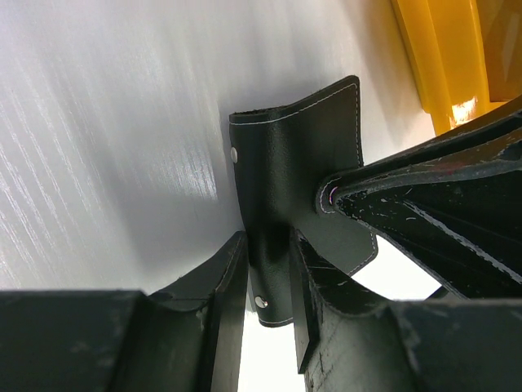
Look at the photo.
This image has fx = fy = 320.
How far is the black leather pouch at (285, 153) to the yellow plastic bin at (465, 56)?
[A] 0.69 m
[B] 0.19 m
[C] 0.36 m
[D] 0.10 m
[D] 0.10 m
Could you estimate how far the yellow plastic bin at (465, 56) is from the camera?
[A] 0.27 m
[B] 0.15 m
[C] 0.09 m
[B] 0.15 m
